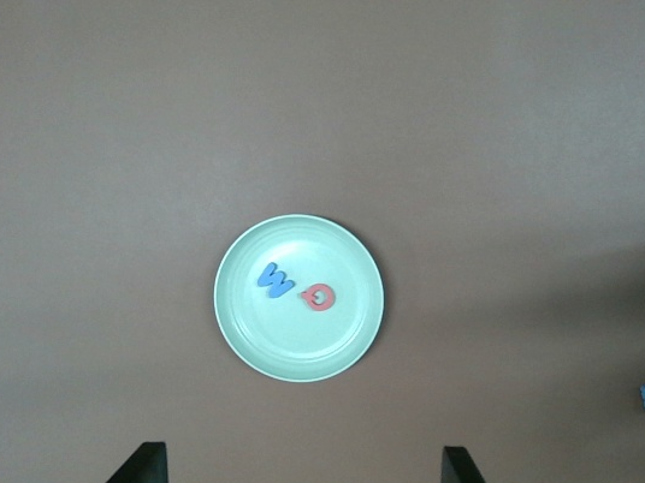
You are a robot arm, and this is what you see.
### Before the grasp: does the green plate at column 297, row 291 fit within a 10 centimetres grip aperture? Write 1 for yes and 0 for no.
0

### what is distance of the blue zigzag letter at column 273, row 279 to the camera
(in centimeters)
Close to 56.2 centimetres.

